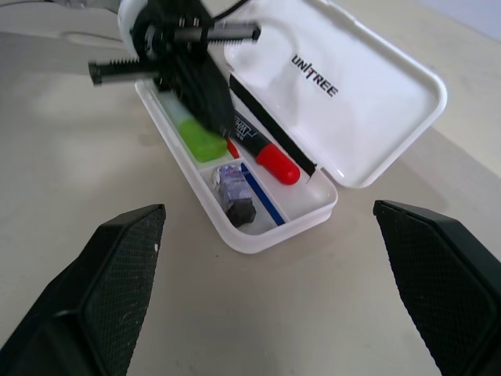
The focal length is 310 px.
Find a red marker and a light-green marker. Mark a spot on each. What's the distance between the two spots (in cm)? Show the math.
Red marker: at (277, 164), depth: about 21.7 cm
Light-green marker: at (199, 141), depth: about 21.3 cm
Gap in the image plane: about 5.7 cm
Depth gap = 21.7 - 21.3 = 0.4 cm
Distance = sqrt(gap in the image plane^2 + depth gap^2) = sqrt(5.7^2 + 0.4^2) = 5.7 cm
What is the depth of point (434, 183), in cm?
24.9
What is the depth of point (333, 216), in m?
0.211
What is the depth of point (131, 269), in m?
0.074
